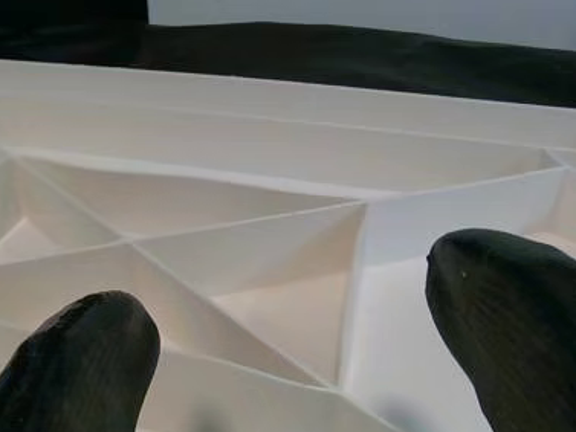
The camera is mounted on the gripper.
<question>camera to the surface at x=89, y=385 distance pls
Use a full sentence.</question>
<answer>Along the camera's viewing axis, the surface at x=89, y=385 is 7.4 cm out.</answer>
<question>camera to the surface at x=254, y=249 distance pls
Use a full sentence.</question>
<answer>Along the camera's viewing axis, the surface at x=254, y=249 is 24.4 cm out.</answer>
<question>camera to the surface at x=569, y=350 distance pls
Use a full sentence.</question>
<answer>Along the camera's viewing axis, the surface at x=569, y=350 is 7.0 cm out.</answer>
<question>camera to the surface at x=25, y=216 distance pls
Use a full sentence.</question>
<answer>Along the camera's viewing axis, the surface at x=25, y=216 is 29.4 cm out.</answer>
<question>camera to the surface at x=228, y=431 distance pls
Use a full sentence.</question>
<answer>Along the camera's viewing axis, the surface at x=228, y=431 is 18.3 cm out.</answer>
<question>camera to the surface at x=523, y=316 distance pls
Use a full sentence.</question>
<answer>Along the camera's viewing axis, the surface at x=523, y=316 is 7.7 cm out.</answer>
